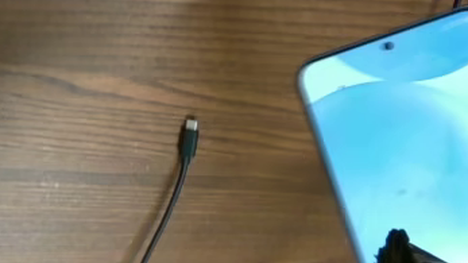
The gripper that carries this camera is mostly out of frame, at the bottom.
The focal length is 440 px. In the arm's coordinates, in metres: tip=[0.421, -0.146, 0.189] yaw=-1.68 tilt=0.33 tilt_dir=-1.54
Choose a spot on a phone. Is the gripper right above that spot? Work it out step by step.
Phone: pixel (440, 176)
Spot straight below the gripper: (69, 36)
Gap right in the picture ≈ 0.120 m
Gap up in the picture ≈ -0.023 m
Picture right, in the arm's axes = (cos(yaw), sin(yaw)) = (cos(-1.68), sin(-1.68)) = (-0.109, -0.994)
Picture up, in the arm's axes = (-sin(yaw), cos(yaw)) = (0.994, -0.109)
Move = gap right × picture right + gap up × picture up = 0.120 × (-0.109, -0.994) + (-0.023) × (0.994, -0.109) = (-0.036, -0.117) m
Target = tip + move = (0.421, -0.146) + (-0.036, -0.117) = (0.385, -0.263) m
Distance to move = √((-0.036)² + (-0.117)²) = 0.122 m
Lined up (within 0.02 m)? 0.122 ≥ 0.02, so no
